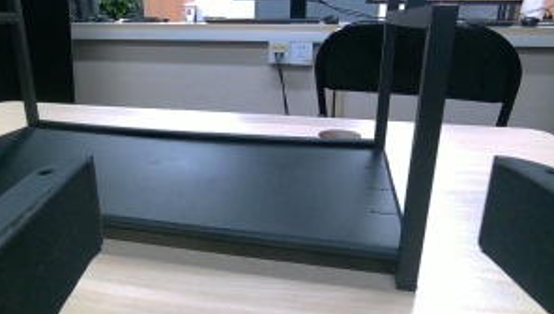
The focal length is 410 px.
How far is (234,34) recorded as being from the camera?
159.4cm

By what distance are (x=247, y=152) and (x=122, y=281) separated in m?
0.18

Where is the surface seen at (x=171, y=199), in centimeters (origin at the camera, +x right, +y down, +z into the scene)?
(-7.5, 3.0, 28.5)

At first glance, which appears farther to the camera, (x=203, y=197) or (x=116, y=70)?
(x=116, y=70)

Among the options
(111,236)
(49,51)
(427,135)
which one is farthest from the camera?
(49,51)

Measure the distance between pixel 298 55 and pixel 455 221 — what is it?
134.9 cm

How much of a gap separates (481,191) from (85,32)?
1746 millimetres

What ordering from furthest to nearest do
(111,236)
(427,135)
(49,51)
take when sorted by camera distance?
1. (49,51)
2. (111,236)
3. (427,135)

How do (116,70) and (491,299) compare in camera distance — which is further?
(116,70)

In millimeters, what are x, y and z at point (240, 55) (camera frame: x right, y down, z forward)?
(-149, -412, 1624)

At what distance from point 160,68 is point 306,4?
768 mm

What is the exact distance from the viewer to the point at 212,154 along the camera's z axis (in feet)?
1.22

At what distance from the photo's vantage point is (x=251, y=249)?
0.25m

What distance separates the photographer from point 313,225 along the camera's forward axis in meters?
0.25

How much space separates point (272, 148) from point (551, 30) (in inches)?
57.21

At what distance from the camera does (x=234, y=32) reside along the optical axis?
62.69 inches

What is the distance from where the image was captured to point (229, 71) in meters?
1.65

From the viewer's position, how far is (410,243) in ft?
0.66

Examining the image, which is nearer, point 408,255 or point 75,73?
point 408,255

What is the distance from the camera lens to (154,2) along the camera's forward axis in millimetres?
3674

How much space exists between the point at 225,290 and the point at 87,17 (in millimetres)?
2128

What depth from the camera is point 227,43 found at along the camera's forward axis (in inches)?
63.64

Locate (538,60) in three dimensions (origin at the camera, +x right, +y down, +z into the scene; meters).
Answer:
(0.909, -0.338, 1.458)
